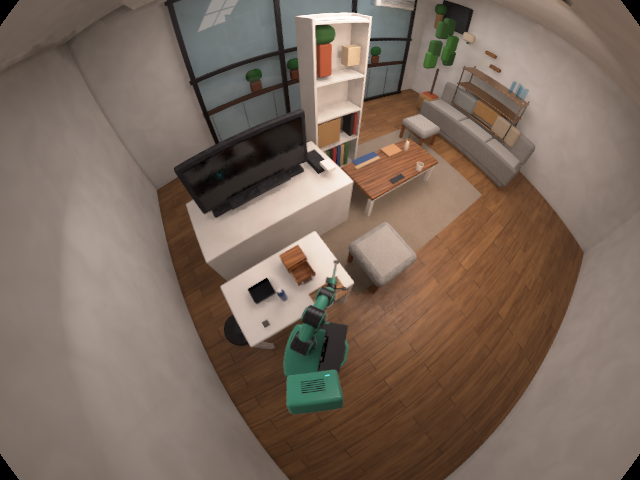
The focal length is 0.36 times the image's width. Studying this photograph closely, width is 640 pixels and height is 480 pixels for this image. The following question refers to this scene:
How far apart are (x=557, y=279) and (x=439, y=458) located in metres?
3.262

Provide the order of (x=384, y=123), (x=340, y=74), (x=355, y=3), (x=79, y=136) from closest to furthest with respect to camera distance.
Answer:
(x=79, y=136) → (x=340, y=74) → (x=355, y=3) → (x=384, y=123)

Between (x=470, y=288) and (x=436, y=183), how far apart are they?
165.6 cm

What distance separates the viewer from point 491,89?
3027 millimetres

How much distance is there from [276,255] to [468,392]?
2.566 metres

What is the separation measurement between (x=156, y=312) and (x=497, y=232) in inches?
170.66

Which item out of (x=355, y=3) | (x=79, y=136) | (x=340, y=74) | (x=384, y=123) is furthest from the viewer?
(x=384, y=123)

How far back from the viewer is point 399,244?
223.8 cm

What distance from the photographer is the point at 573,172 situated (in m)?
2.280

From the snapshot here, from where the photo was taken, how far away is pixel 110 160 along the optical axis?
178.8 cm

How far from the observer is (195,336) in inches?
83.54

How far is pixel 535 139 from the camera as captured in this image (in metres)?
2.768

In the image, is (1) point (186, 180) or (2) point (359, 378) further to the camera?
(2) point (359, 378)

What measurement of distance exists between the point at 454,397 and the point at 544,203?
412.0 cm

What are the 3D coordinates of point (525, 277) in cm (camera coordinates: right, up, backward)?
(300.1, -54.8, -241.9)

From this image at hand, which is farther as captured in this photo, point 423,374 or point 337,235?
point 337,235

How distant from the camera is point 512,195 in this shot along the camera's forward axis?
10.261ft

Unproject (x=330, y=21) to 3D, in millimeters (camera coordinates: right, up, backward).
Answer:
(91, 1886, -1371)

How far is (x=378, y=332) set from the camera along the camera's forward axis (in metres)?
2.236

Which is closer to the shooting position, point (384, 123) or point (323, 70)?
point (323, 70)

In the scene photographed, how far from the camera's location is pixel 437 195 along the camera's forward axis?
10.058 feet

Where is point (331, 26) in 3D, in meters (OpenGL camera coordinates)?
(0.107, 1.980, -1.505)

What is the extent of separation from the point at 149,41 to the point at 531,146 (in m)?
5.814
